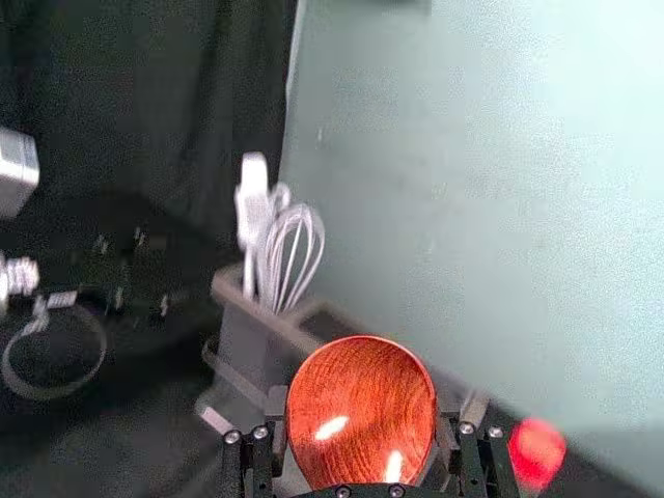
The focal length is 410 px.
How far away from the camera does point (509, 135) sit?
2.344 ft

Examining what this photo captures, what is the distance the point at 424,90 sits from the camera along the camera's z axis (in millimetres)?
769

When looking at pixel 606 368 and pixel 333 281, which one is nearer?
pixel 606 368

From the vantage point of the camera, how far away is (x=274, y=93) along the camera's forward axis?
890 millimetres

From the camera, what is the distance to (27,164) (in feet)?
0.88

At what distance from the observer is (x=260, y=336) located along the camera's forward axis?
34.5 centimetres

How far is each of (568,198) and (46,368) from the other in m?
0.78

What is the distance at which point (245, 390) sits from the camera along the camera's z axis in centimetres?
37.0

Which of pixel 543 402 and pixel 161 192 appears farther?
pixel 161 192

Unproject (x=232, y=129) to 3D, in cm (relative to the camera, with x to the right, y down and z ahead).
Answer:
(-21.9, -26.8, 90.6)

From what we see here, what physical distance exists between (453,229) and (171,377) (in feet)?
1.92

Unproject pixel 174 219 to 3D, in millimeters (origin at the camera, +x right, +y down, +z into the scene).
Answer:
(-301, -59, 784)

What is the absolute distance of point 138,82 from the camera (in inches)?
29.46

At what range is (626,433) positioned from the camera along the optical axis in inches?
29.43

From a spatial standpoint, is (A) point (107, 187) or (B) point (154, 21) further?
(A) point (107, 187)

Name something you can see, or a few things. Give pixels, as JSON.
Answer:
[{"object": "bowl", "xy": [362, 389]}]

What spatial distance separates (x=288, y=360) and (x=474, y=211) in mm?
536

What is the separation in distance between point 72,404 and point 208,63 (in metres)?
0.67
